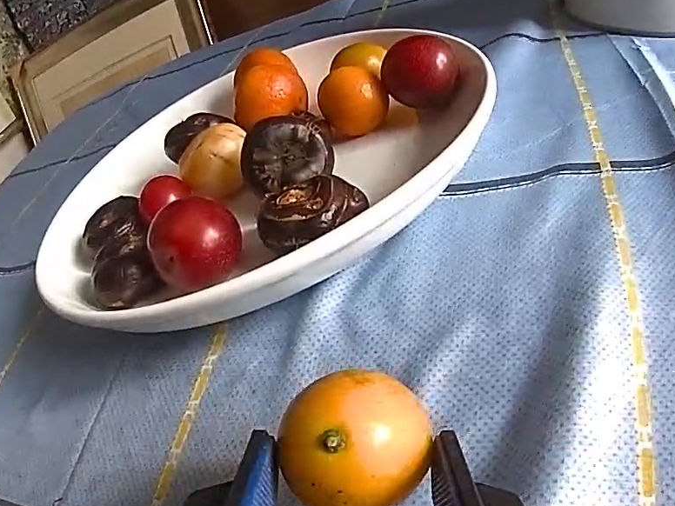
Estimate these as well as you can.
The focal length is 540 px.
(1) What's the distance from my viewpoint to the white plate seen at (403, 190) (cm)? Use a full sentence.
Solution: From the lens, the white plate seen at (403, 190) is about 17.5 centimetres away.
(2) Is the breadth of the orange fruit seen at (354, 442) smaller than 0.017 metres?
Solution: Nope.
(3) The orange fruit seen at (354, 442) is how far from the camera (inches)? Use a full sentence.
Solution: The distance between the lens and the orange fruit seen at (354, 442) is 4.3 inches.
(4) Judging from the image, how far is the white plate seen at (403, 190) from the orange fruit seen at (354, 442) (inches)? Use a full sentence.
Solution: The orange fruit seen at (354, 442) lies at a distance from the white plate seen at (403, 190) of about 3.7 inches.
